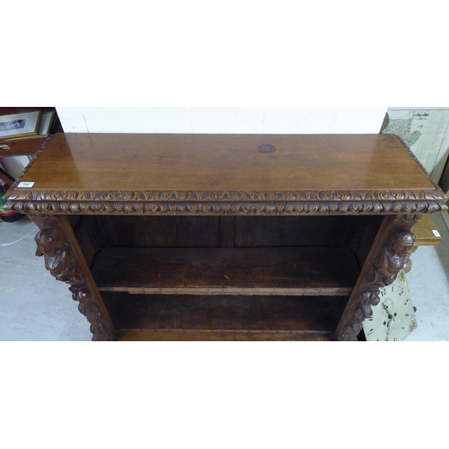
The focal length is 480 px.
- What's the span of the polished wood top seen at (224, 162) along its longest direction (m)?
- ~1.3 m
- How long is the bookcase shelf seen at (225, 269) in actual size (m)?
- ~1.1 m
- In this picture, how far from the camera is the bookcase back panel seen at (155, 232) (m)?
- ~2.0 m
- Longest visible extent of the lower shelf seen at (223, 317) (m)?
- ~1.0 m
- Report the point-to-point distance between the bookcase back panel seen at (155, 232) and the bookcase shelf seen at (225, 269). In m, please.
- ~0.3 m
